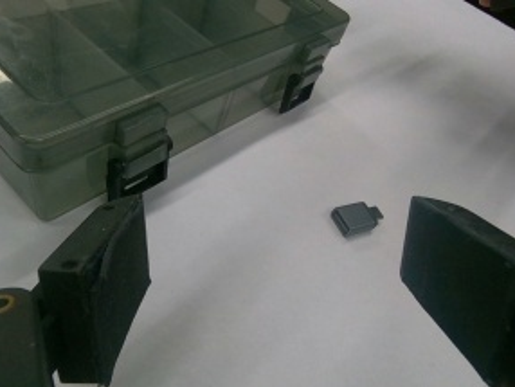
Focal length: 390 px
Quick check: width of the clip in cm?
Answer:
1.6 cm.
Which one is farther, camera-wise: the box latch or the clip?
(A) the clip
(B) the box latch
Answer:
(A) the clip
Estimate, in the real 3D scene, the distance from the box latch at [137, 166] to the clip at [353, 218].
(A) 7.3 cm
(B) 10.4 cm
Answer:
(B) 10.4 cm
